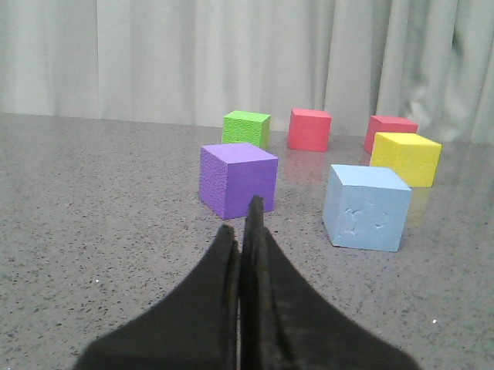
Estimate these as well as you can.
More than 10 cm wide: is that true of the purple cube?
No.
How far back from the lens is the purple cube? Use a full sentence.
The depth of the purple cube is 36.1 cm.
